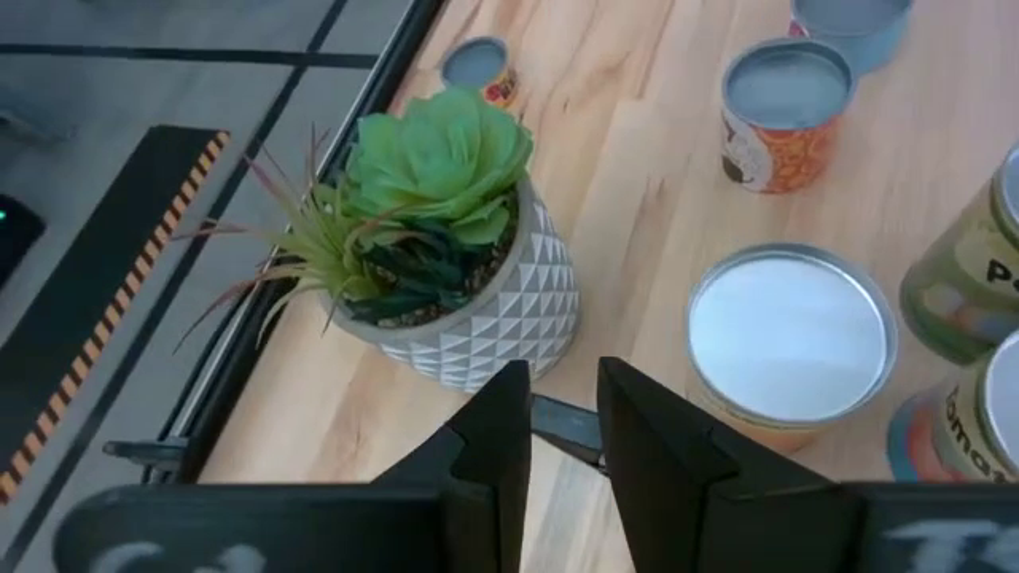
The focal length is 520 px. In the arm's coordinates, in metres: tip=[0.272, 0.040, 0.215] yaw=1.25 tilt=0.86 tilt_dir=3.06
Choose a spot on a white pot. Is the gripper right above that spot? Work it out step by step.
White pot: pixel (432, 257)
Going straight down, the gripper lands at: (636, 494)
Error right in the image ~ -0.069 m
Error up in the image ~ 0.085 m
Image right, in the arm's axes = (cos(yaw), sin(yaw)) = (cos(1.25), sin(1.25)) = (0.315, 0.949)
Image up, in the arm's axes = (-sin(yaw), cos(yaw)) = (-0.949, 0.315)
Move = error right * image right + error up * image up = -0.069 * (0.315, 0.949) + 0.085 * (-0.949, 0.315) = (-0.102, -0.039) m
Target = tip + move = (0.272, 0.040) + (-0.102, -0.039) = (0.170, 0.001) m
Distance to move = sqrt((-0.102)**2 + (-0.039)**2) = 0.109 m
Lined up (within 0.02 m)? 0.109 >= 0.02, so no
